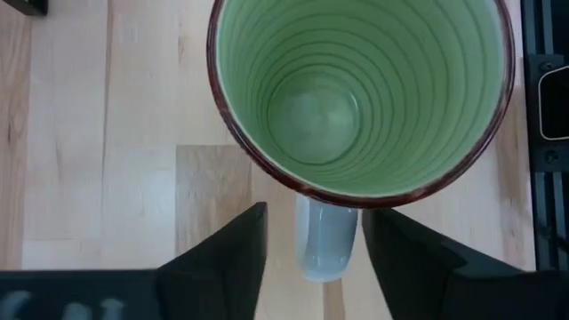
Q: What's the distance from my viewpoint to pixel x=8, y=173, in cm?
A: 17 cm
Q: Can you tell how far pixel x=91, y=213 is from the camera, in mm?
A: 170 mm
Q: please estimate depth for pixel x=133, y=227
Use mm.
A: 171 mm
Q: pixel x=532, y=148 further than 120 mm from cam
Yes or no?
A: Yes
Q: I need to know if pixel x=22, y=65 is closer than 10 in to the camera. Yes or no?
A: Yes
